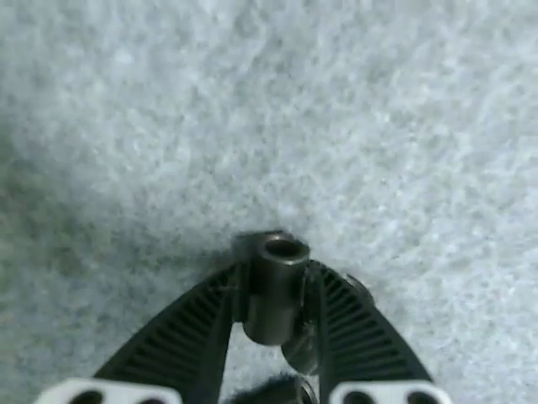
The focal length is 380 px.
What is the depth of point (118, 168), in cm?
11.3
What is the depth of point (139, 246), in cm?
12.5
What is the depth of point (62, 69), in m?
0.101
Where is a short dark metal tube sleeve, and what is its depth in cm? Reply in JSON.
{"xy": [281, 258], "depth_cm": 10.8}
